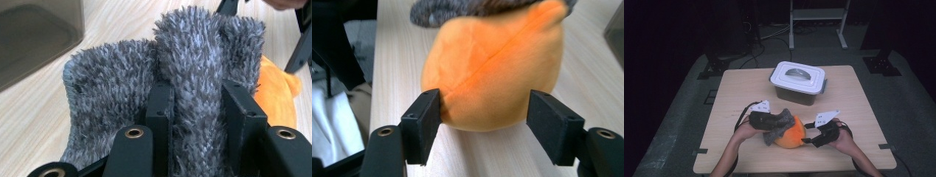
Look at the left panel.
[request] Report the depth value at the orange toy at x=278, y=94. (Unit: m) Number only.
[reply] 0.133
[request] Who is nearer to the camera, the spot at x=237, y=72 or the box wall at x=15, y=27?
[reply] spot at x=237, y=72
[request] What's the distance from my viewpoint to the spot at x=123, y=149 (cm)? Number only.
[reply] 6.3
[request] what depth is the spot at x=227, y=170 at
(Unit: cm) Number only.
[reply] 8.5
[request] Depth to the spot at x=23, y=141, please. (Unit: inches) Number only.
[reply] 8.0
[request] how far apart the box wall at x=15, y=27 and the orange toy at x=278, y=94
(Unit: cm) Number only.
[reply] 21.8
